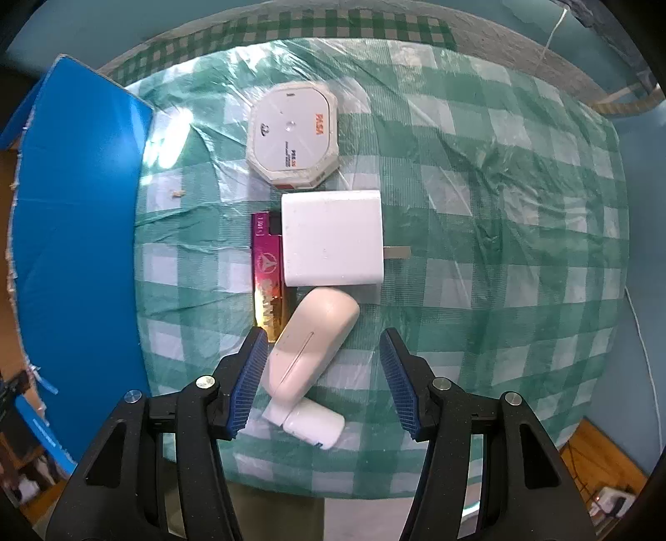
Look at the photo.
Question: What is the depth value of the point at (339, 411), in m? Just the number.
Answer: 0.160

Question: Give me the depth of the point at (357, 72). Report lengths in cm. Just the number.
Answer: 13.7

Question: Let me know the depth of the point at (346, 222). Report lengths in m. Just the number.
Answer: 0.123

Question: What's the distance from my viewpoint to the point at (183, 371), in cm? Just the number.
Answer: 16.9

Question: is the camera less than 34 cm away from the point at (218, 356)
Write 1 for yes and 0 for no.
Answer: 1

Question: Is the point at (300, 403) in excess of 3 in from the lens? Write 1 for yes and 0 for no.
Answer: 1

